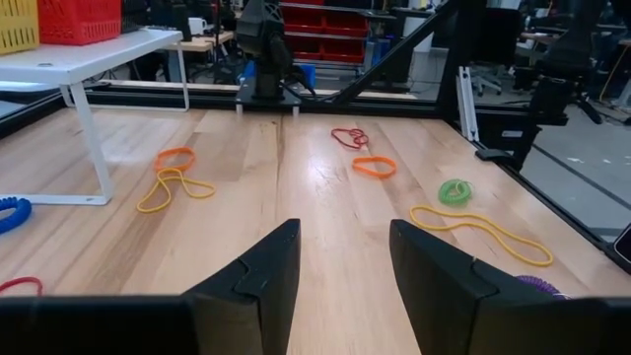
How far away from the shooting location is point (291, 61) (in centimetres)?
59.4

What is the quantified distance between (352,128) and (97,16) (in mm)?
392

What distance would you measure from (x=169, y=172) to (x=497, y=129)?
24.95 inches

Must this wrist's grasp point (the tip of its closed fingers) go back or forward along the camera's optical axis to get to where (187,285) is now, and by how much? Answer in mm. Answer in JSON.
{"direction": "forward", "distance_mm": 140}

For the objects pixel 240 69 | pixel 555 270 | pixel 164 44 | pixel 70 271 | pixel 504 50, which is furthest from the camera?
pixel 504 50

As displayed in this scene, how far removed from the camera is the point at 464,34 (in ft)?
1.899

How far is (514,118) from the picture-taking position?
66.7 cm

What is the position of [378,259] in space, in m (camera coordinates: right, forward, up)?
(0.054, 0.290, -0.072)

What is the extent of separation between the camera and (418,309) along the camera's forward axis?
0.275ft

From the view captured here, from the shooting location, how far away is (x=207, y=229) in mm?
310

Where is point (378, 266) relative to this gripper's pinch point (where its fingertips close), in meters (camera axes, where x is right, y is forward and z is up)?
(0.043, 0.173, -0.057)

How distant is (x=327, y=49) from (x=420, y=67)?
124.8 centimetres

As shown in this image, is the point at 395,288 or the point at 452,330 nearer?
the point at 452,330

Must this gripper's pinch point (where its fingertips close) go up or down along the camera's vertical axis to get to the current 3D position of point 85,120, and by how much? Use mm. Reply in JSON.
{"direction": "up", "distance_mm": 73}

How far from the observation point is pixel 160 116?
0.557 metres

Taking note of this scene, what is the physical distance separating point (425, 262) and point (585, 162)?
3273 mm

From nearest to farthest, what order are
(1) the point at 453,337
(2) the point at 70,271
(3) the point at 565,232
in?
(1) the point at 453,337 → (2) the point at 70,271 → (3) the point at 565,232

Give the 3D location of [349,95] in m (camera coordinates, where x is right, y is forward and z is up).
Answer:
(0.062, 0.627, 0.167)

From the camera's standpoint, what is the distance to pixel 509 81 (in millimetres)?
3730

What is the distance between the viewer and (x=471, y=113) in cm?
58.5

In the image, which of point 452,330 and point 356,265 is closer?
point 452,330

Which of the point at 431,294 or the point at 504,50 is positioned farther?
the point at 504,50

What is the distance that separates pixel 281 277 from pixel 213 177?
34.1 cm

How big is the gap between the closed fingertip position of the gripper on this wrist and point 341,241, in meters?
0.204

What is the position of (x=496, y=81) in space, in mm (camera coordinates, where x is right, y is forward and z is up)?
(2083, 3703, 1156)

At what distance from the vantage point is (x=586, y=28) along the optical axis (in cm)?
62.5

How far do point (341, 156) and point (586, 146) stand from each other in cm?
338.7
